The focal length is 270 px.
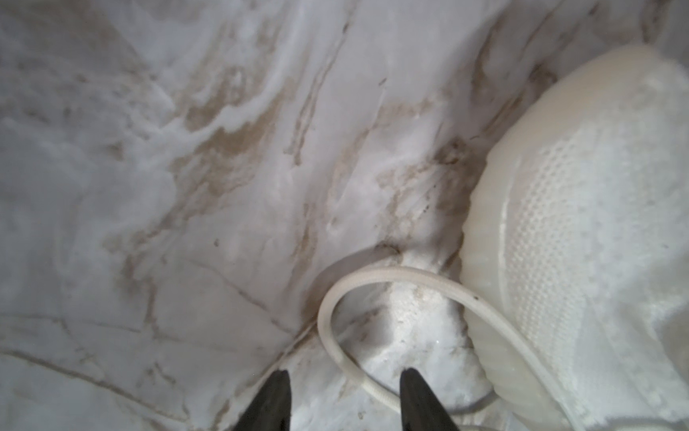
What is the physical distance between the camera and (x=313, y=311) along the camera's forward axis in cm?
9.7

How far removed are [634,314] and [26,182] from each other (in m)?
0.18

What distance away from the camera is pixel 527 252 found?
0.07 m

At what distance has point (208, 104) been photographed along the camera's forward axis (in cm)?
8.2

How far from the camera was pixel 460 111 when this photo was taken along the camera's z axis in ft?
0.29

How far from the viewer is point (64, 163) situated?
0.265 feet

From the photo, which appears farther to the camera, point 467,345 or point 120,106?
point 467,345

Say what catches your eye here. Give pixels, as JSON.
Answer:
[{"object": "lace", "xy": [381, 273]}]

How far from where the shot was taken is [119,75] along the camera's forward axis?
78 millimetres

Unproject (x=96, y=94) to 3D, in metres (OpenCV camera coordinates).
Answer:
(-0.071, -0.032, 0.078)

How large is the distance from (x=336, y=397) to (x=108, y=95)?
122 millimetres

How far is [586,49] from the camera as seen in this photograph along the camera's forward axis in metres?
0.09

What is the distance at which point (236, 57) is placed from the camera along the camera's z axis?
8.0cm

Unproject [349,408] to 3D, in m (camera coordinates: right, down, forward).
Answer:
(0.002, 0.075, 0.107)

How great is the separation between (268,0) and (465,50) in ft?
0.20

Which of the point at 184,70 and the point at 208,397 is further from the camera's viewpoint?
the point at 208,397

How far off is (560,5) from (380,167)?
0.07 meters
